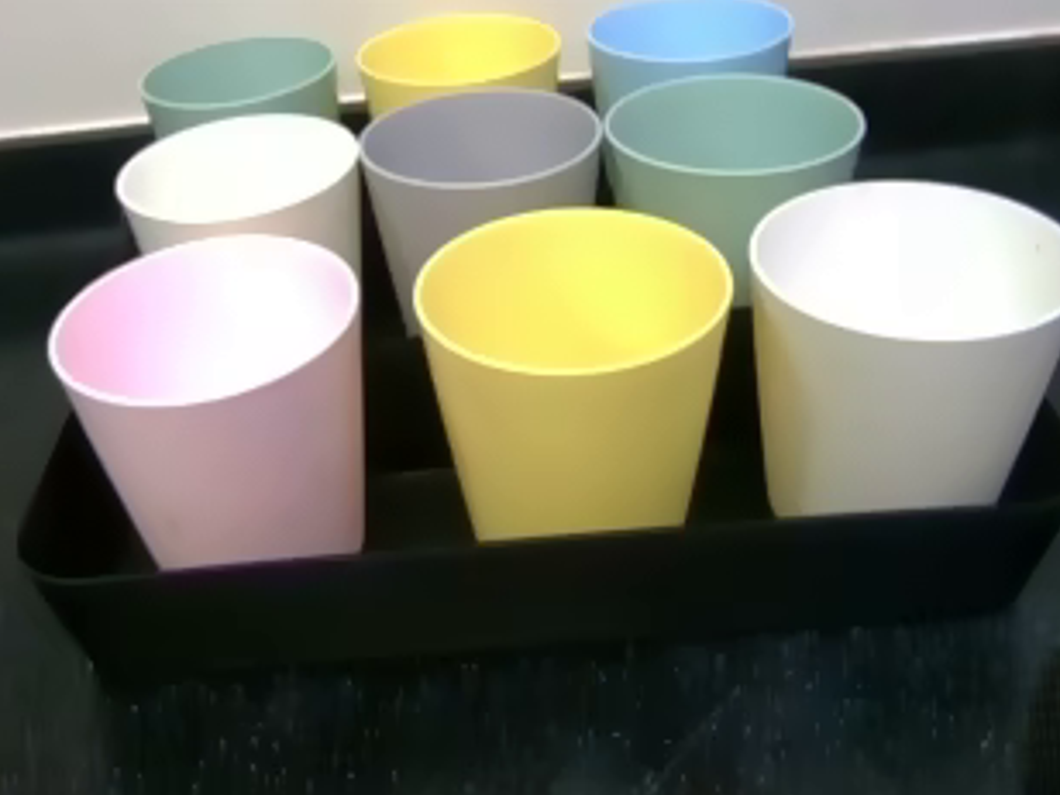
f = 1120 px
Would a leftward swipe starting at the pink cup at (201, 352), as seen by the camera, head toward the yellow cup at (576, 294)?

no

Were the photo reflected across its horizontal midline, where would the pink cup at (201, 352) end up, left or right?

left

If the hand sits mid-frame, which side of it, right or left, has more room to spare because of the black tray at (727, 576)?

left

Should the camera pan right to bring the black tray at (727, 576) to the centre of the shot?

yes

